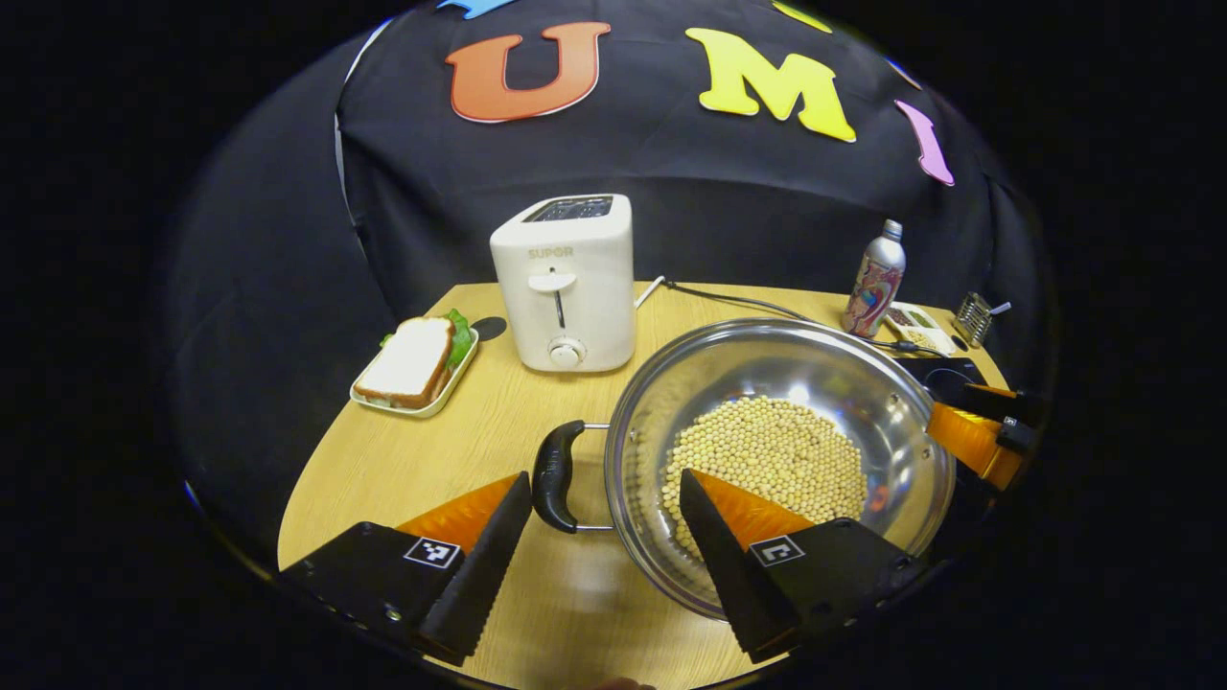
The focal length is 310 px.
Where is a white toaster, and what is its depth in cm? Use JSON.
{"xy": [560, 247], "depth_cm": 21.3}
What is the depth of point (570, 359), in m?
0.269
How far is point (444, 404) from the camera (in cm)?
26.0
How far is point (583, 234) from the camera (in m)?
0.212
